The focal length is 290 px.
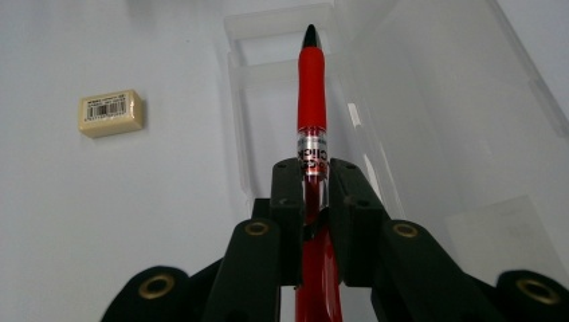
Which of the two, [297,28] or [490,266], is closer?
[490,266]

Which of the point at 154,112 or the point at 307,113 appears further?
the point at 154,112

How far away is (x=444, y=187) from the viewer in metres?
0.164

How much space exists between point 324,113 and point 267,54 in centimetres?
12.1

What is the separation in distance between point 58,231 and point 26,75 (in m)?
0.117

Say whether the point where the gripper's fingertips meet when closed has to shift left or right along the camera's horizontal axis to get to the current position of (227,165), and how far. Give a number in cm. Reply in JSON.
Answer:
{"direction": "left", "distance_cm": 4.2}

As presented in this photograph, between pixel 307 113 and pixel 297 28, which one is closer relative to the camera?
pixel 307 113

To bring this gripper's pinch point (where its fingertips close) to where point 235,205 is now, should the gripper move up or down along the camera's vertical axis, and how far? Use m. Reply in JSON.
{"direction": "down", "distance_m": 0.019}

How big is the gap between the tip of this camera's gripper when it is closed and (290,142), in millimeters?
66

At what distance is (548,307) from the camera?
0.160 feet

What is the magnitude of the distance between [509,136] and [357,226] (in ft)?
0.531

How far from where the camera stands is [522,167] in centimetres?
16.7

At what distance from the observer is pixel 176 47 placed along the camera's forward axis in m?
0.204

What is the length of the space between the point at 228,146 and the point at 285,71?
6.4 cm

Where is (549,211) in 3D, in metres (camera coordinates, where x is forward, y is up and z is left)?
(0.158, -0.028, -0.145)

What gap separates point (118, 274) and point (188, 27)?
16.8 centimetres

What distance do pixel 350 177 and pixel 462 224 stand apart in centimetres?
6.4

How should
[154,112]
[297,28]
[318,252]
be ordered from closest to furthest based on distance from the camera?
[318,252] → [154,112] → [297,28]

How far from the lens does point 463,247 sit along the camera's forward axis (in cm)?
11.4

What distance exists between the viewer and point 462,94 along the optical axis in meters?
0.185

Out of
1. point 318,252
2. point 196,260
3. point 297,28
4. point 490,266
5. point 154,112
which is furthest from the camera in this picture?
point 297,28

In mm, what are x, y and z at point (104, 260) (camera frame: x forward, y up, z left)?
(154, -53, 96)

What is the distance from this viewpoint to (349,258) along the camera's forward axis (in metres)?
0.069

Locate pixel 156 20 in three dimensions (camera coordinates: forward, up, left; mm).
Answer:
(214, 103, 94)

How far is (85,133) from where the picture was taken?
0.173 meters

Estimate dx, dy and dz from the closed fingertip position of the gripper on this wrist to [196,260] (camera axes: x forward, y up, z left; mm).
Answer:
(40, -46, 55)

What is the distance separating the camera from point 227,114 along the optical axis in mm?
184
